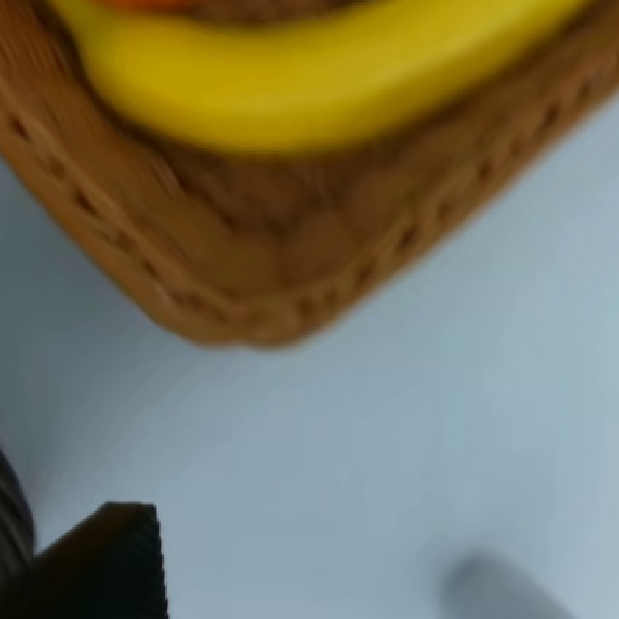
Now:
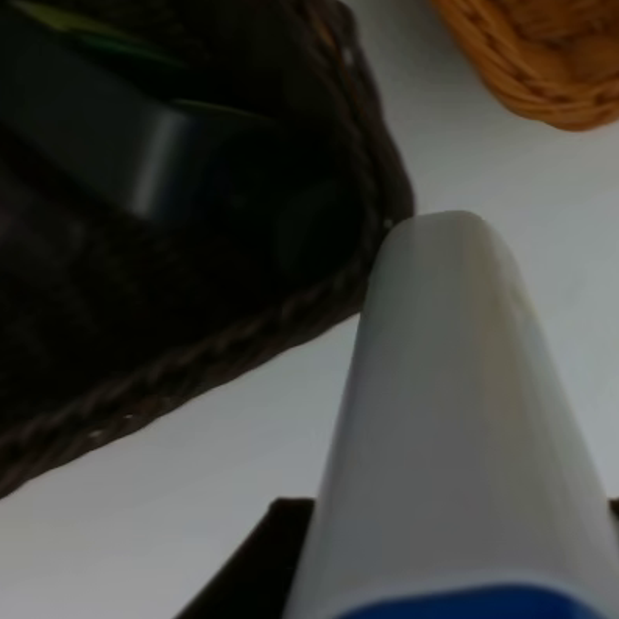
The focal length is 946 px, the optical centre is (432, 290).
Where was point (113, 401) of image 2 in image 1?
out of view
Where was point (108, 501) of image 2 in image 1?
out of view
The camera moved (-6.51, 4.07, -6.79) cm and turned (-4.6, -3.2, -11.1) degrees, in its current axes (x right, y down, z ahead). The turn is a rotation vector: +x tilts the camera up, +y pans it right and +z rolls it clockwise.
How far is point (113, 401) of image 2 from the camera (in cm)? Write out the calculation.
Same point in image 1: out of view, so can't triangulate
Estimated depth ≈ 26.5 cm
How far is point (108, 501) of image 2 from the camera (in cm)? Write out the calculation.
Same point in image 1: out of view, so can't triangulate
Estimated depth ≈ 35.9 cm
